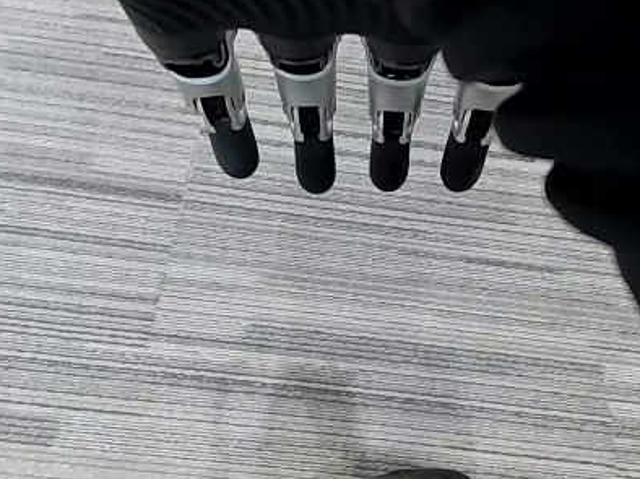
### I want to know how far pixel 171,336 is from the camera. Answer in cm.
57.6 cm.

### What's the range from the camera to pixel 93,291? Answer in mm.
594 mm.

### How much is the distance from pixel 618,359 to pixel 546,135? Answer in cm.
63.7 cm.

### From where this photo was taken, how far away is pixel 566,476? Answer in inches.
20.8 in.

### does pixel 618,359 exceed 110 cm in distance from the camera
Nope.

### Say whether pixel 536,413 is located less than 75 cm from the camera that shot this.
Yep.

